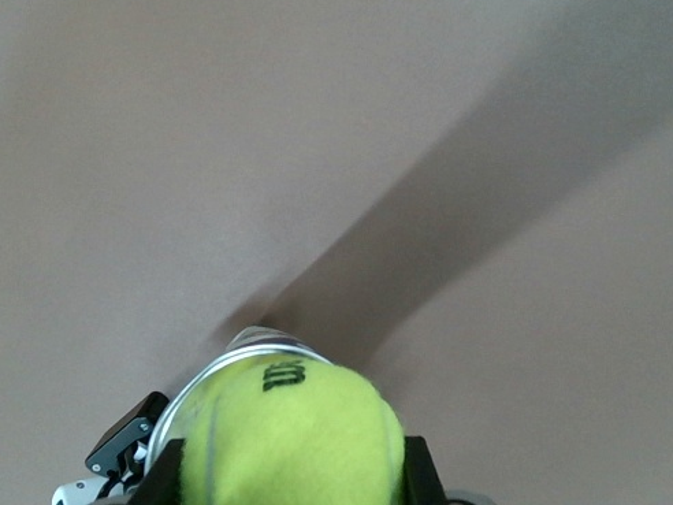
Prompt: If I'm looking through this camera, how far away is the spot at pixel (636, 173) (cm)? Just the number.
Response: 30.0

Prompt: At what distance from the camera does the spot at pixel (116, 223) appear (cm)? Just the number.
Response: 38.6

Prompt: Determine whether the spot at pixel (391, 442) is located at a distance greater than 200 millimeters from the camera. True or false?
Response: false

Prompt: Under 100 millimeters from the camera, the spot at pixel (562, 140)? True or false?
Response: false

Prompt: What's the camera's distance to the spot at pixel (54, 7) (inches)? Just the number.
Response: 13.5

